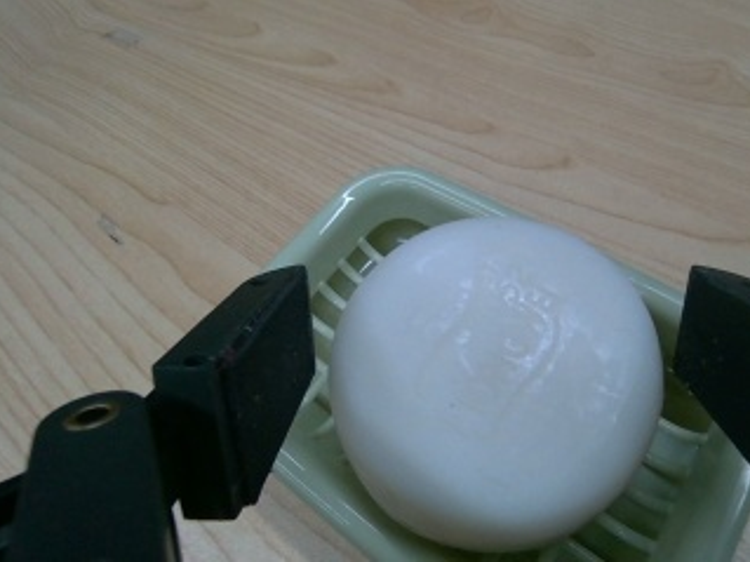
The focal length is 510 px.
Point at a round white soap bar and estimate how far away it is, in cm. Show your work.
Position in the image: (497, 368)
Edges: (330, 384), (661, 384)
Size in the image = 661 − 330 = 331 px
Real size ≈ 6.1 cm
Distance from the camera = focal length × real size / size in the image = 510 × 6.1 / 331 = 9.4 cm
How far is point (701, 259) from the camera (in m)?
0.16
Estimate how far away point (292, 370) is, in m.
0.09
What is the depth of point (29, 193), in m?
0.20
